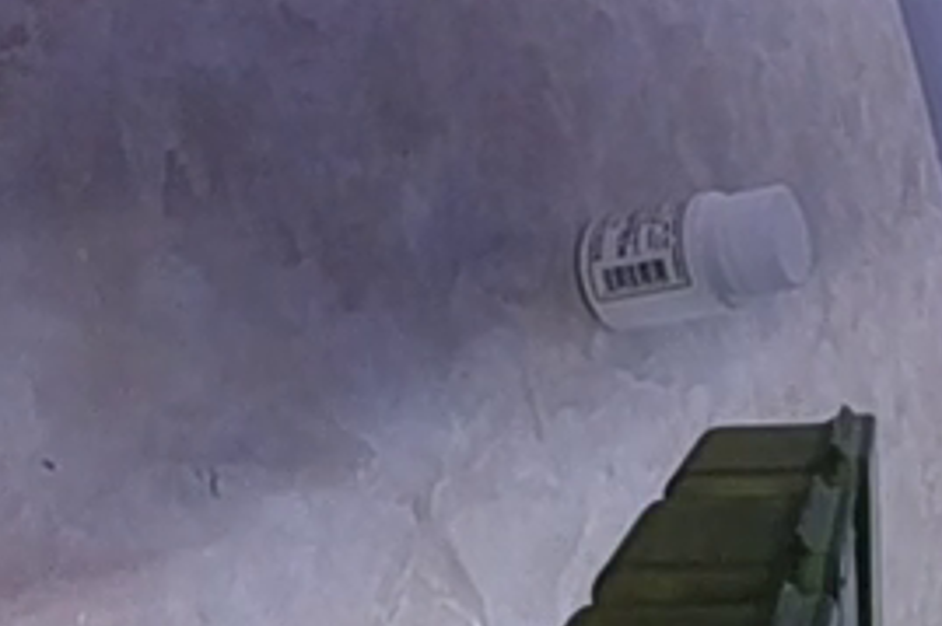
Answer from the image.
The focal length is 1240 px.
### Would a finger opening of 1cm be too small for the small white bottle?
Yes.

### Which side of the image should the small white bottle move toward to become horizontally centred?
Left.

